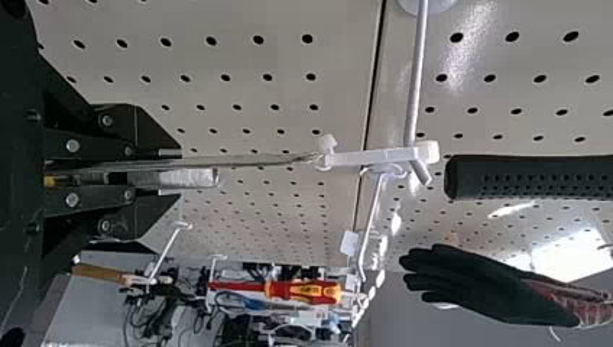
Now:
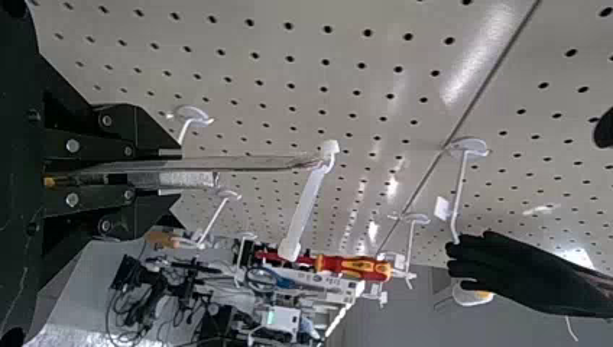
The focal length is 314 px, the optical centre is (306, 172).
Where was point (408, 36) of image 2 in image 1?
[270, 76]
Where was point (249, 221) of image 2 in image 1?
[213, 245]
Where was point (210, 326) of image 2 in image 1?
[231, 329]
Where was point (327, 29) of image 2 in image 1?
[187, 78]
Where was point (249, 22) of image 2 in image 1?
[111, 78]
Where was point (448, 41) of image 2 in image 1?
[312, 77]
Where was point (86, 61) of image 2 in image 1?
out of view
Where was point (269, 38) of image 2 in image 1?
[136, 91]
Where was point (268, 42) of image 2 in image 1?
[137, 95]
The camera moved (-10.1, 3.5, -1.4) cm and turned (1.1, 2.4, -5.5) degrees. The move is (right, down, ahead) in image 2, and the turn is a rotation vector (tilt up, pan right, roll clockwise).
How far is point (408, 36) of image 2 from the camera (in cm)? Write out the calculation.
In image 1: (270, 76)
Lens distortion: small
Corrected for the turn = (270, 76) rotated by (-1.1, -2.4, 5.5) degrees = (266, 78)
Parallax in x = 266 − 408 = -142 px
Pixels from centre = 266 − 306 = -40 px
Depth = (focal length × move right − pixels from centre × move ahead) ÷ parallax = (314 × (-10.1) − (-40) × (-1.4)) ÷ (-142) = (-3171.4 − 56) ÷ (-142) = -3227.4 ÷ (-142) = 22.7 cm
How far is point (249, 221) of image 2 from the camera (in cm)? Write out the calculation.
In image 1: (213, 245)
Lens distortion: small
Corrected for the turn = (213, 245) rotated by (-1.1, -2.4, 5.5) degrees = (191, 242)
Parallax in x = 191 − 249 = -58 px
Pixels from centre = 191 − 306 = -115 px
Depth = (focal length × move right − pixels from centre × move ahead) ÷ parallax = (314 × (-10.1) − (-115) × (-1.4)) ÷ (-58) = (-3171.4 − 161) ÷ (-58) = -3332.4 ÷ (-58) = 57.5 cm
